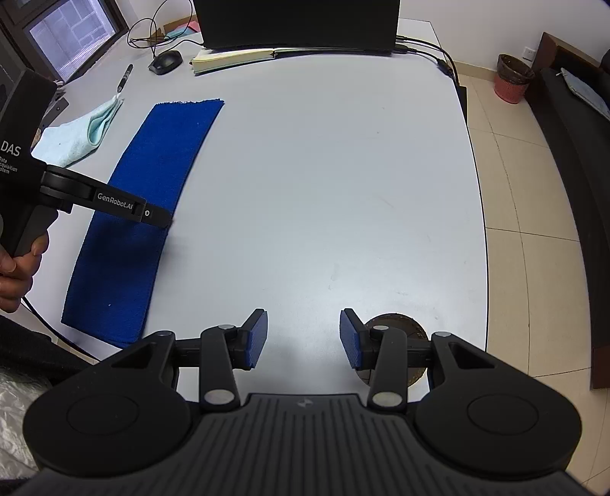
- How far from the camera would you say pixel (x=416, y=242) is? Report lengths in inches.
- 9.0 in
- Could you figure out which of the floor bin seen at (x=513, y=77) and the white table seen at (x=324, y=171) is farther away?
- The floor bin
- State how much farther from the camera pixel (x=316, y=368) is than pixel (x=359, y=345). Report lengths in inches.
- 4.1 in
